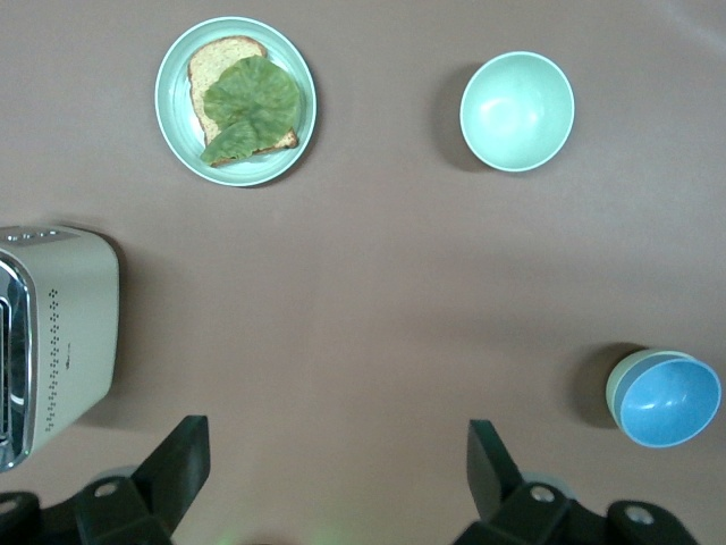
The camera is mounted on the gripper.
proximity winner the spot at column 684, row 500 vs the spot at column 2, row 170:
The spot at column 2, row 170
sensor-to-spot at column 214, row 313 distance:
62 cm
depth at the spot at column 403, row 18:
54 cm
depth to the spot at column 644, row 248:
60 cm
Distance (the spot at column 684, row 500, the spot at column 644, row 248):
41 cm
